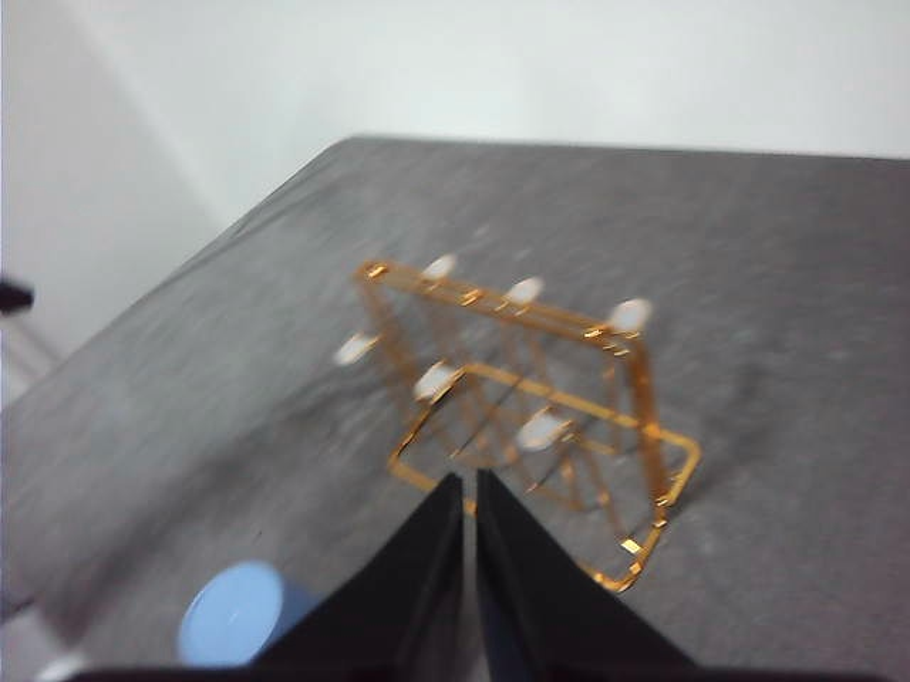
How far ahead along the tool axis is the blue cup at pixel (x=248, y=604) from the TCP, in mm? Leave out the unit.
153
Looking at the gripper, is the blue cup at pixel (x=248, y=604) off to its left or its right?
left
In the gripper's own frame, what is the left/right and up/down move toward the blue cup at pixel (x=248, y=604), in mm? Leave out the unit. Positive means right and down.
[-112, 173]
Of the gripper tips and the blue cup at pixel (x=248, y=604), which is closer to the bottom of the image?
the blue cup at pixel (x=248, y=604)
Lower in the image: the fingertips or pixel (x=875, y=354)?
the fingertips
